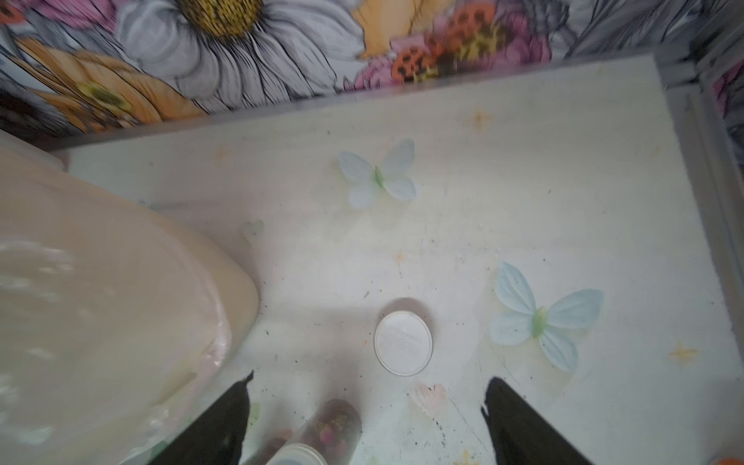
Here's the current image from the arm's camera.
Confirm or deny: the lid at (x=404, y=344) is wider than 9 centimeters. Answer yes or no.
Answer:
No
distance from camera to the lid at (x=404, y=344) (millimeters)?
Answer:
Approximately 289 millimeters
